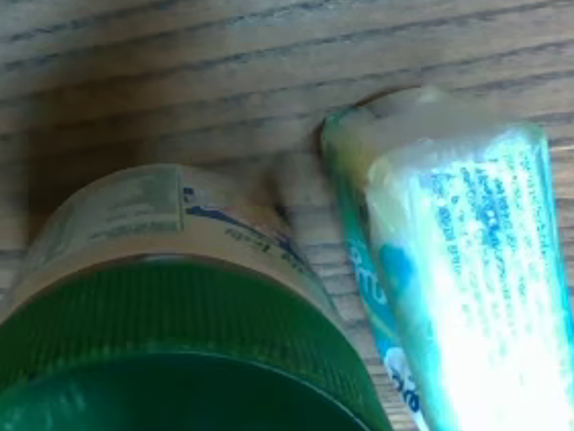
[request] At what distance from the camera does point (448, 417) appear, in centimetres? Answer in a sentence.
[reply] From where the picture was taken, point (448, 417) is about 12.0 centimetres away.
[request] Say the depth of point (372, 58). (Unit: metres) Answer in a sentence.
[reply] Point (372, 58) has a depth from the camera of 0.151 metres.
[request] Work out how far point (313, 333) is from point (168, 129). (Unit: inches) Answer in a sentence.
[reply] The real-world distance between point (313, 333) and point (168, 129) is approximately 2.9 inches.
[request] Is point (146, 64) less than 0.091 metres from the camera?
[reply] No
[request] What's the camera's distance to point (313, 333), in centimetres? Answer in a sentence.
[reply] The camera is separated from point (313, 333) by 9.0 centimetres.
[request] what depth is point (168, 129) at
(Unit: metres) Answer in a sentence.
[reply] From where the picture was taken, point (168, 129) is about 0.147 metres away.
